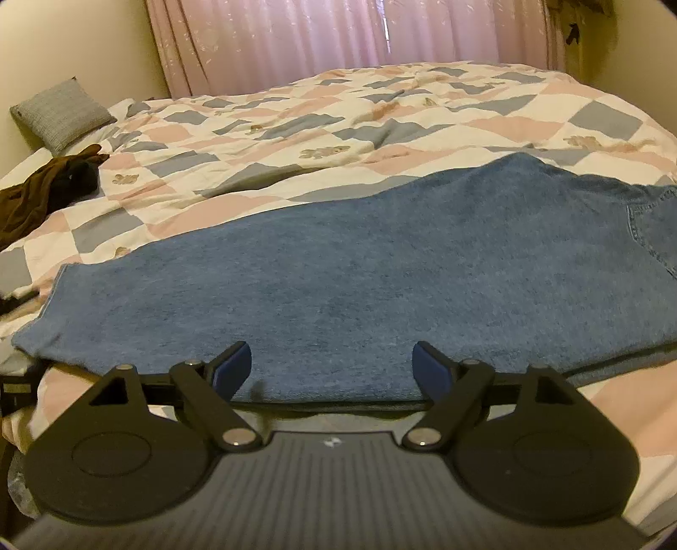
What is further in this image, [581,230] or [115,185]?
[115,185]

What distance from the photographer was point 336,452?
2.08 inches

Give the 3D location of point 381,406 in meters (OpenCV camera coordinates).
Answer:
(0.025, 0.071, 0.153)

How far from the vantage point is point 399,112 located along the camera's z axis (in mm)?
594

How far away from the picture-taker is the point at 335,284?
0.235 m

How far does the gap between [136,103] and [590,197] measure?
1.715 m

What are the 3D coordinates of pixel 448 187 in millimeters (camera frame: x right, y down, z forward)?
(111, -82, 283)

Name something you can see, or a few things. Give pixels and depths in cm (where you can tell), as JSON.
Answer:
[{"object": "quilt", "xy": [338, 123], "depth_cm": 56.4}, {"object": "dark brown garment", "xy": [46, 190]}, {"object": "grey pillow", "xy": [61, 114]}]

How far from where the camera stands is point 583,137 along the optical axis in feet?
1.303

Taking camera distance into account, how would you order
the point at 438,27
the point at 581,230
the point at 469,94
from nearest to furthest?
the point at 581,230, the point at 469,94, the point at 438,27

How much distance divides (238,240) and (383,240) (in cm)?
13.3

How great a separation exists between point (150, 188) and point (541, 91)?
87.7cm

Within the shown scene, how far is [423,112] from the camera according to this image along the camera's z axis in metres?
0.561

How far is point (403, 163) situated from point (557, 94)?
48.1cm

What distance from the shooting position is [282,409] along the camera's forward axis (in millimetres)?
165

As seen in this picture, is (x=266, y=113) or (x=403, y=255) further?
(x=266, y=113)

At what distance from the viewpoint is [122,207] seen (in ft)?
1.598

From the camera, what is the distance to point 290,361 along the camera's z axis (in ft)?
0.615
